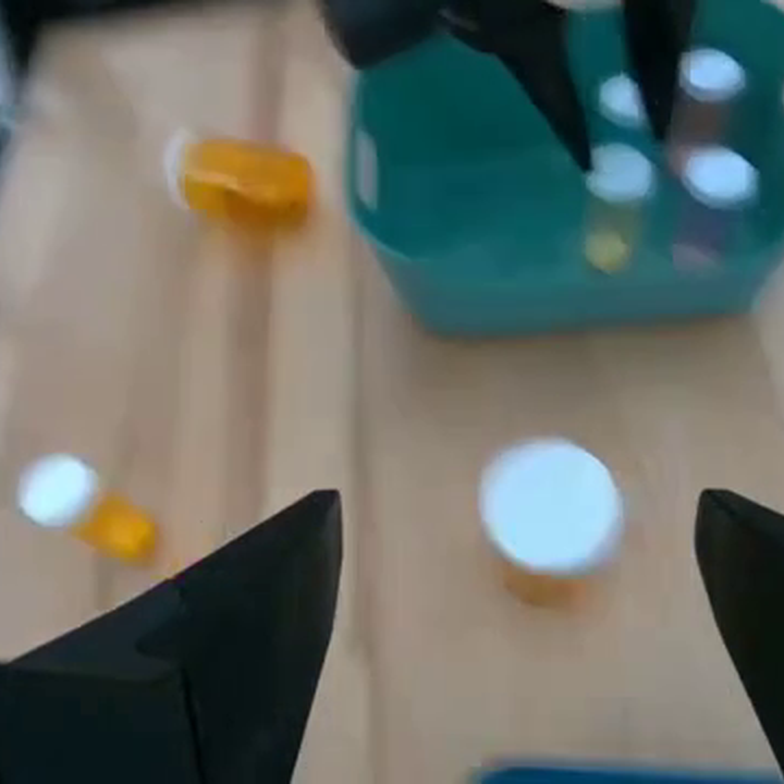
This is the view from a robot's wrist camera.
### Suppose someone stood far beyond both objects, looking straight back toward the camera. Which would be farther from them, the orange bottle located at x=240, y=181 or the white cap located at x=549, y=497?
the white cap

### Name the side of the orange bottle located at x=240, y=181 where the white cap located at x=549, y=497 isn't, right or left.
left

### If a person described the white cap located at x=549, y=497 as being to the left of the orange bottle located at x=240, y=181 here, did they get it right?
no

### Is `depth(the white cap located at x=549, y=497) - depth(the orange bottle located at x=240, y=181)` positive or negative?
negative

